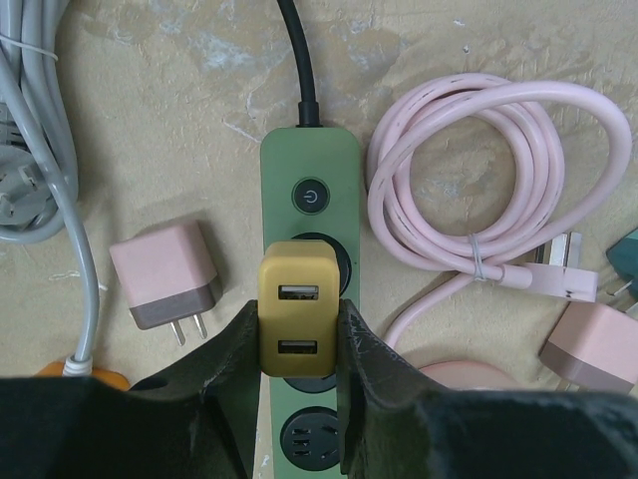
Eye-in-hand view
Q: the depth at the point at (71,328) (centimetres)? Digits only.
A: 21.3
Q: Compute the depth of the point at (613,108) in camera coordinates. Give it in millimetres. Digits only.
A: 139
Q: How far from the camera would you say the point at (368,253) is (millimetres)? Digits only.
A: 213
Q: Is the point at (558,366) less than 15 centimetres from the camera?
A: No
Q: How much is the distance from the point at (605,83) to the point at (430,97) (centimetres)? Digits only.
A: 10.3
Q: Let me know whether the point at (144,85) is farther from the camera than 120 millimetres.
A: Yes
